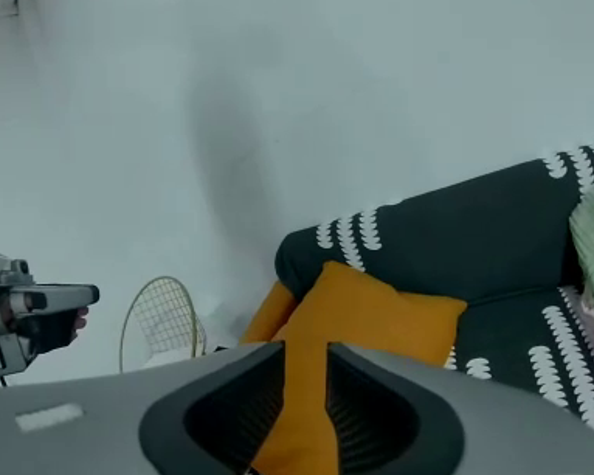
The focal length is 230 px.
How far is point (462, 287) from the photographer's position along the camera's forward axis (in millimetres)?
554

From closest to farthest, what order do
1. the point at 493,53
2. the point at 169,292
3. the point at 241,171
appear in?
1. the point at 493,53
2. the point at 241,171
3. the point at 169,292

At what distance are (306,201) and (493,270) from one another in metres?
0.580

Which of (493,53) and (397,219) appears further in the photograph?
(397,219)

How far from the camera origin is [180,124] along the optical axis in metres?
0.709

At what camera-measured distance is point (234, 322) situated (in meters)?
1.165

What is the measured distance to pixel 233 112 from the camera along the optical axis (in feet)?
2.089

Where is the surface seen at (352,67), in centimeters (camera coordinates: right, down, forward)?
(12.8, -40.2, 47.3)

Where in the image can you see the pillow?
(369, 314)

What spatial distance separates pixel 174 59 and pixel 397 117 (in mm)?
685

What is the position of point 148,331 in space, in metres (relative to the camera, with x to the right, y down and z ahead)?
(-0.816, 0.511, 1.129)

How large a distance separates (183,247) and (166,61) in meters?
0.735

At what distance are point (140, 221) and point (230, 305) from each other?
1.947 feet

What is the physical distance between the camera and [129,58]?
61.3 cm

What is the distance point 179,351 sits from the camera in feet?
3.373

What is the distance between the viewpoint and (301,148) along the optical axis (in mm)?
638

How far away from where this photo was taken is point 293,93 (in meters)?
0.557

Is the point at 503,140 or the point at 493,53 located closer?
the point at 493,53
